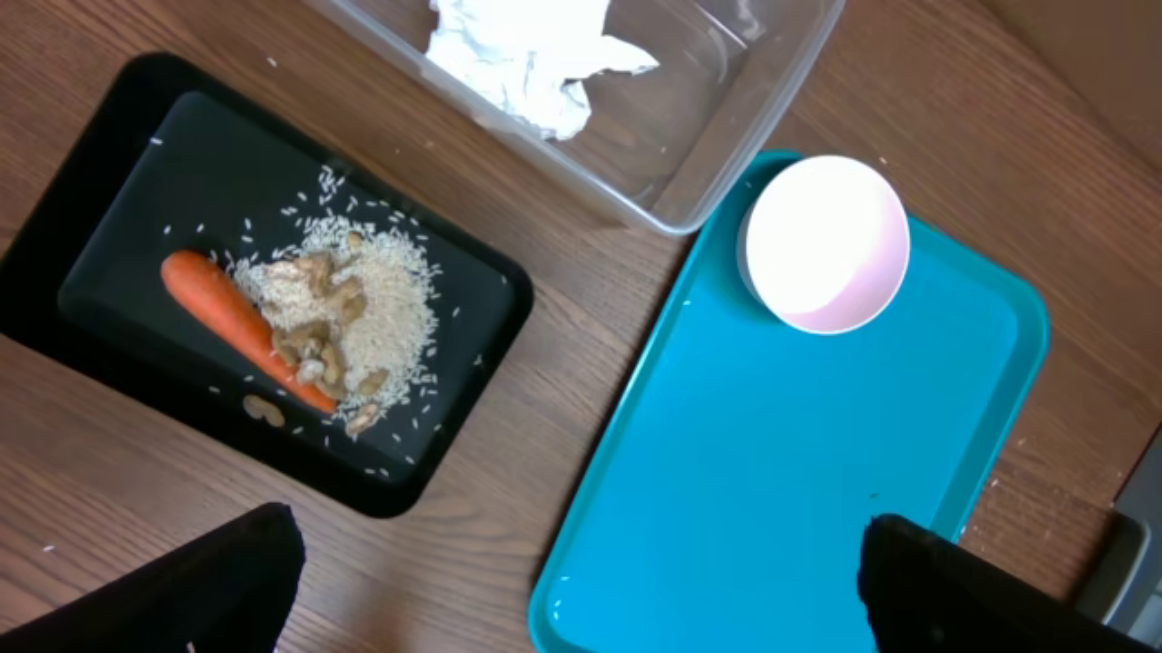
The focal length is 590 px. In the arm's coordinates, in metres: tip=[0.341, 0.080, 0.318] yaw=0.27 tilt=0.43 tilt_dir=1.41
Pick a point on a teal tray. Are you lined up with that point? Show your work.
Teal tray: at (788, 432)
Spot straight below the gripper: (497, 347)
Offset right in the image ≈ 0.224 m
Offset up in the image ≈ -0.069 m
Image right, in the arm's axes = (cos(yaw), sin(yaw)) = (cos(0.27), sin(0.27)) = (0.964, 0.267)
Image up, in the arm's axes = (-sin(yaw), cos(yaw)) = (-0.267, 0.964)
Move = offset right · image right + offset up · image up = 0.224 · (0.964, 0.267) + (-0.069) · (-0.267, 0.964) = (0.234, -0.007) m
Target = tip + move = (0.341, 0.080) + (0.234, -0.007) = (0.575, 0.073) m
Distance to move = √(0.234² + (-0.007)²) = 0.234 m
Lined up (within 0.02 m)? 0.234 ≥ 0.02, so no
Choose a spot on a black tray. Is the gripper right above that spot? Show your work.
Black tray: at (224, 169)
Spot straight below the gripper: (497, 347)
Offset right in the image ≈ -0.172 m
Offset up in the image ≈ 0.116 m
Image right, in the arm's axes = (cos(yaw), sin(yaw)) = (cos(0.27), sin(0.27)) = (0.964, 0.267)
Image up, in the arm's axes = (-sin(yaw), cos(yaw)) = (-0.267, 0.964)
Move = offset right · image right + offset up · image up = -0.172 · (0.964, 0.267) + 0.116 · (-0.267, 0.964) = (-0.197, 0.066) m
Target = tip + move = (0.341, 0.080) + (-0.197, 0.066) = (0.144, 0.146) m
Distance to move = √((-0.197)² + 0.066²) = 0.208 m
Lined up (within 0.02 m)? 0.208 ≥ 0.02, so no
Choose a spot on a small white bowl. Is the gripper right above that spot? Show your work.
Small white bowl: at (825, 242)
Spot straight below the gripper: (497, 347)
Offset right in the image ≈ 0.238 m
Offset up in the image ≈ 0.076 m
Image right, in the arm's axes = (cos(yaw), sin(yaw)) = (cos(0.27), sin(0.27)) = (0.964, 0.267)
Image up, in the arm's axes = (-sin(yaw), cos(yaw)) = (-0.267, 0.964)
Move = offset right · image right + offset up · image up = 0.238 · (0.964, 0.267) + 0.076 · (-0.267, 0.964) = (0.209, 0.137) m
Target = tip + move = (0.341, 0.080) + (0.209, 0.137) = (0.550, 0.217) m
Distance to move = √(0.209² + 0.137²) = 0.250 m
Lined up (within 0.02 m)? 0.250 ≥ 0.02, so no
